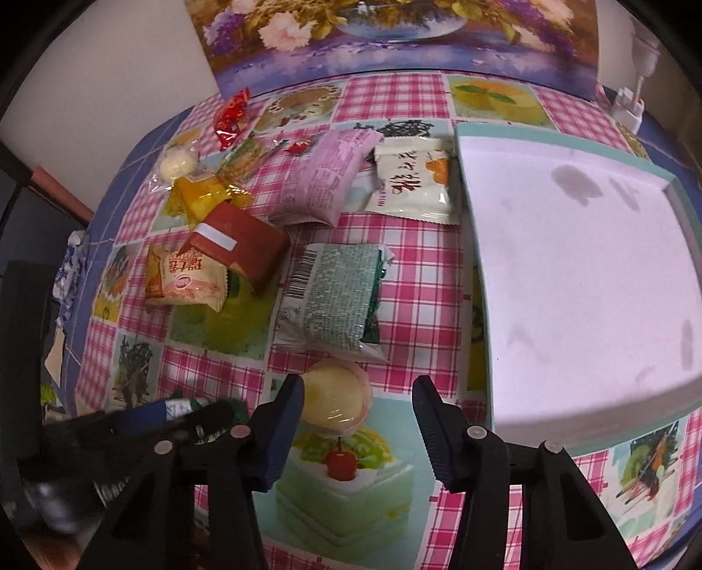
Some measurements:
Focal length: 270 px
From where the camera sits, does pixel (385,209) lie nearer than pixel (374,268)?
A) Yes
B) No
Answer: B
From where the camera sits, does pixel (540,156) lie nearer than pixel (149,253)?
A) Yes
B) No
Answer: A
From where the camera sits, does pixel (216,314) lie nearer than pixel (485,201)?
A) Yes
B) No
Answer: B
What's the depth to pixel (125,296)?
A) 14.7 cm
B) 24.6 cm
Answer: B
